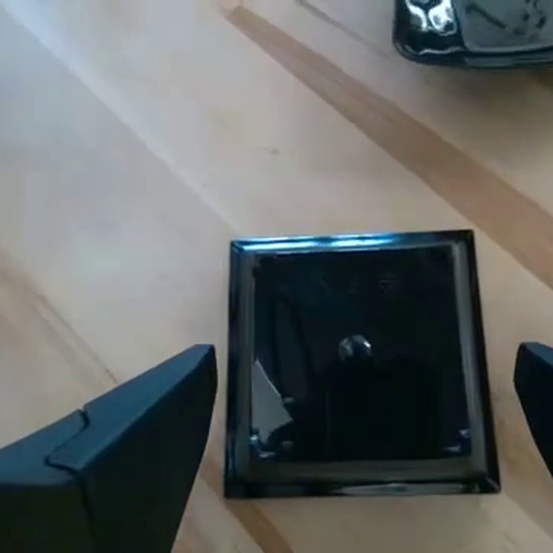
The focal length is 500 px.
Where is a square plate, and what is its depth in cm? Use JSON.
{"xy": [360, 406], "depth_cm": 11.0}
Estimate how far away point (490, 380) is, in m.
0.116
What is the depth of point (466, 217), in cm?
12.6
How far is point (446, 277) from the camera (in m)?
0.116
